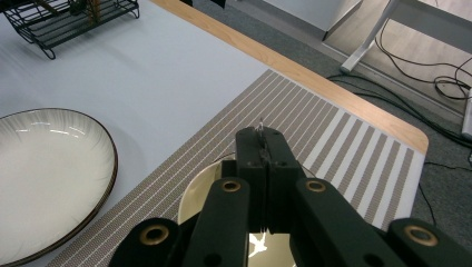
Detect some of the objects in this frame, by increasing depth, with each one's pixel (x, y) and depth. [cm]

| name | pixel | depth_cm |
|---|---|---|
| white plate | [266, 249] | 26.7 |
| white plate | [58, 167] | 29.2 |
| striped placemat | [376, 172] | 35.9 |
| black wire rack | [46, 23] | 45.9 |
| black cable | [461, 86] | 162.1 |

